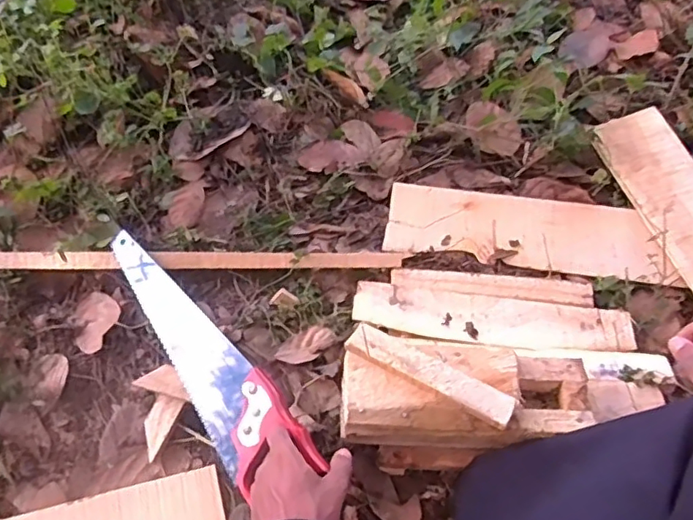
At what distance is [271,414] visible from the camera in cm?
58.3

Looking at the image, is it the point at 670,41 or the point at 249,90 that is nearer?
the point at 249,90

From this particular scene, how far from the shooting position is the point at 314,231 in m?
0.813

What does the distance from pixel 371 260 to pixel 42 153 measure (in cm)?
51.5

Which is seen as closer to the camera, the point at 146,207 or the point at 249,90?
the point at 146,207

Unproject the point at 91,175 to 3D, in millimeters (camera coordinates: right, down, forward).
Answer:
(-356, -118, 822)

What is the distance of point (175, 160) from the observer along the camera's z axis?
858mm

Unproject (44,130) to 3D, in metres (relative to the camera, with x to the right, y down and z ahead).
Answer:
(-0.448, -0.193, 0.873)

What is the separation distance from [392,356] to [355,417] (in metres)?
0.073

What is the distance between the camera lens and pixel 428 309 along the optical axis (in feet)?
2.453

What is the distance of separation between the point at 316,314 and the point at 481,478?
27.1 cm

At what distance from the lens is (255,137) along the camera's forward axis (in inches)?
35.42

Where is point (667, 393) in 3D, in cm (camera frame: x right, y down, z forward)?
(37.4, 15.5, 68.4)

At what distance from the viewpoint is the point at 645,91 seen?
941 millimetres

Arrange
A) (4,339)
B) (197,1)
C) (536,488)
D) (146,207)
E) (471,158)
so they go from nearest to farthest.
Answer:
1. (536,488)
2. (4,339)
3. (146,207)
4. (471,158)
5. (197,1)

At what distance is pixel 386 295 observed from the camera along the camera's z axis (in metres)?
0.751

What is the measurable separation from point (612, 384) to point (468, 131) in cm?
42.7

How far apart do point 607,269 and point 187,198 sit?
585mm

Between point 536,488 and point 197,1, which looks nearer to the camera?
point 536,488

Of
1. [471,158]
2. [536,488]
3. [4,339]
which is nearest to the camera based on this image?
[536,488]

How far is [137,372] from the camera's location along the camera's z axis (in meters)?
0.709

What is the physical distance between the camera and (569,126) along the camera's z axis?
0.824m

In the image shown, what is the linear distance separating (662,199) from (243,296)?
1.959 feet
